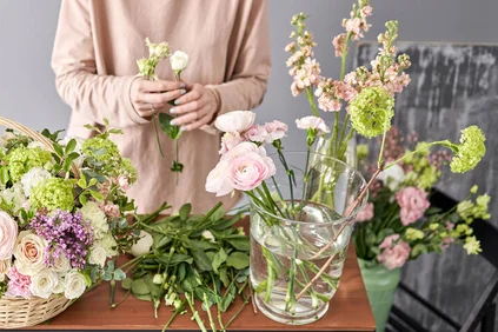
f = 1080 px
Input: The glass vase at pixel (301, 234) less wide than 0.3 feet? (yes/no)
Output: No.
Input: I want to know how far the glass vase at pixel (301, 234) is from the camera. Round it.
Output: 6 feet.
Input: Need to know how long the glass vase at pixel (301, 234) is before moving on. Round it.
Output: 1 foot.
